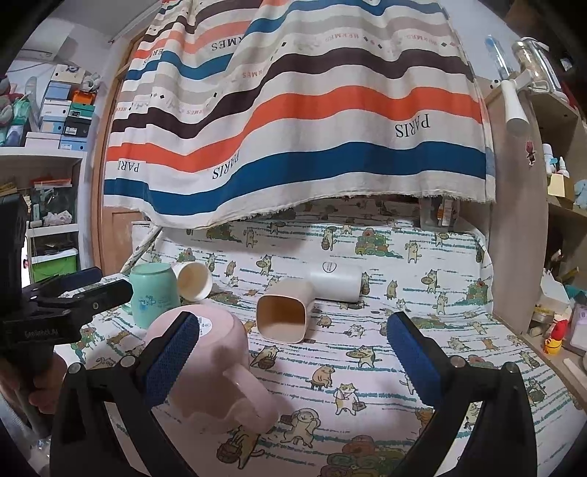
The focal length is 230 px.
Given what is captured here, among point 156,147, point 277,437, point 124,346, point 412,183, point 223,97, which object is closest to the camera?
point 277,437

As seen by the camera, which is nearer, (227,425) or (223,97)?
(227,425)

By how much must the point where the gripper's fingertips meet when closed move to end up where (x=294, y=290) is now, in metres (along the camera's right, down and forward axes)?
(0.000, 0.023, 0.182)

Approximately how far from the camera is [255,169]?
0.43 meters

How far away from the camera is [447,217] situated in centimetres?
42.6

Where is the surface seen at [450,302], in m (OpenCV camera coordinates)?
(0.354, 0.122, 0.408)

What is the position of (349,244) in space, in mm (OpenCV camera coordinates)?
(126, -7, 501)

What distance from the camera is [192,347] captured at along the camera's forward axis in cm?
9.7

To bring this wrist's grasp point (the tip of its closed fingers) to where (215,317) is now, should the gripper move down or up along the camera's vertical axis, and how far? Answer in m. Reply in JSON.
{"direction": "down", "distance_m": 0.019}

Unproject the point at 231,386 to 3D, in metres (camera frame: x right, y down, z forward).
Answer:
(-0.043, 0.095, 0.130)

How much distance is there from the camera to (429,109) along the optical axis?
13.88 inches

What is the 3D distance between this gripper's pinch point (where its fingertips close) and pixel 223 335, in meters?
0.06

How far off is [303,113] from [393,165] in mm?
237

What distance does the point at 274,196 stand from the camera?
17.11 inches

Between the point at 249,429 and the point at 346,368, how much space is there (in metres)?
0.13

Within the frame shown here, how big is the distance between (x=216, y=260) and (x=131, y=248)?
1.09 m

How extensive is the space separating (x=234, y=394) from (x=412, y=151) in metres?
0.55

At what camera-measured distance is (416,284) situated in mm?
443

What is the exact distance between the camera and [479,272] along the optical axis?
15.92 inches

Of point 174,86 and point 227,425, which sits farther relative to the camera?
point 174,86

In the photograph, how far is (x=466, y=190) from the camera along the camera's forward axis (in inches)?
14.10

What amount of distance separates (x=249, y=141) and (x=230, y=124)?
143 mm

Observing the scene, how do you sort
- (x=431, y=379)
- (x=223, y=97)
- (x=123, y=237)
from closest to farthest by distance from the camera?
(x=431, y=379) < (x=223, y=97) < (x=123, y=237)

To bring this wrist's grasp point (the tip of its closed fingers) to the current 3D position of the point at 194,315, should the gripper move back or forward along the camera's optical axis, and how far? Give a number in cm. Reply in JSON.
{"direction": "back", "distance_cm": 2.5}

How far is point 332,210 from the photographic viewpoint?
2.132ft

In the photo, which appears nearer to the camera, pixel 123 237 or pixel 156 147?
pixel 156 147

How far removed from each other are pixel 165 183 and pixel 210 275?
0.33m
